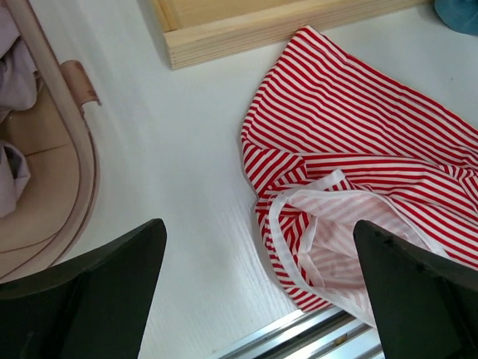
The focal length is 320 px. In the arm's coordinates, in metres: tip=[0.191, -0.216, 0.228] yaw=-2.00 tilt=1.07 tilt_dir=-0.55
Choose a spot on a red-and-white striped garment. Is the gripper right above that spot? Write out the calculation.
Red-and-white striped garment: pixel (345, 145)
Going straight down, the gripper lands at: (222, 241)
Error right in the image ≈ 0.148 m
Error up in the image ≈ 0.121 m
Image right, in the arm's axes = (cos(yaw), sin(yaw)) = (cos(-2.00), sin(-2.00)) = (-0.416, -0.909)
Image up, in the arm's axes = (-sin(yaw), cos(yaw)) = (0.909, -0.416)
Move = error right × image right + error up × image up = 0.148 × (-0.416, -0.909) + 0.121 × (0.909, -0.416) = (0.048, -0.185) m
Goal = tip + move = (0.191, -0.216) + (0.048, -0.185) = (0.239, -0.401) m
Distance to move = √(0.048² + (-0.185)²) = 0.191 m
Lined up (within 0.02 m)? 0.191 ≥ 0.02, so no
